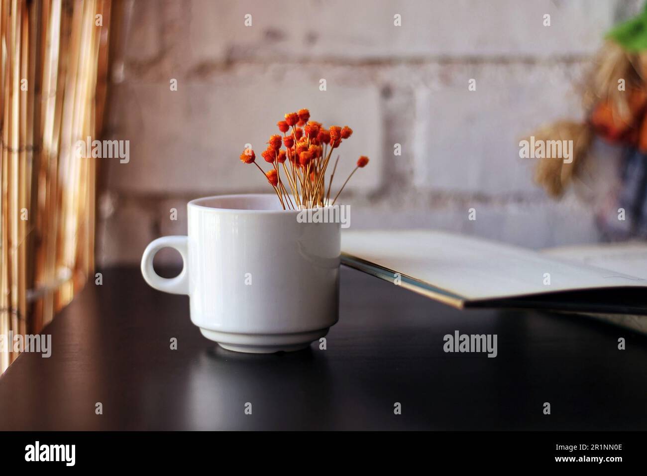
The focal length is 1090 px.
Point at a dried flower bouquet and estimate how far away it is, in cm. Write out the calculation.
Pixel: (302, 161)
Opposite edges: (290, 208), (308, 111)
Size in pixels = √((308 - 290)² + (208 - 111)²) = 99 px
Real size ≈ 5.2 cm
Distance from the camera = focal length × real size / size in pixels = 1090 × 5.2 / 99 = 57.3 cm
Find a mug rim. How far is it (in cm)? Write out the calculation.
Pixel: (245, 210)
Opposite edges: (189, 201), (340, 205)
Size in pixels = √((340 - 189)² + (205 - 201)²) = 151 px
Real size ≈ 7.9 cm
Distance from the camera = focal length × real size / size in pixels = 1090 × 7.9 / 151 = 57.0 cm
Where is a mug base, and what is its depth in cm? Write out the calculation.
Pixel: (263, 341)
Opposite edges: (202, 335), (327, 332)
Size in pixels = √((327 - 202)² + (335 - 332)²) = 125 px
Real size ≈ 6.3 cm
Distance from the camera = focal length × real size / size in pixels = 1090 × 6.3 / 125 = 54.9 cm
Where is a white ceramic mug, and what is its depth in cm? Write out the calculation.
Pixel: (254, 274)
Opposite edges: (157, 239), (338, 305)
Size in pixels = √((338 - 157)² + (305 - 239)²) = 193 px
Real size ≈ 9.7 cm
Distance from the camera = focal length × real size / size in pixels = 1090 × 9.7 / 193 = 54.8 cm
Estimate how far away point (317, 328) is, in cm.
55.3
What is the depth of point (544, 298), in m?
0.501
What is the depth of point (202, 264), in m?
0.554
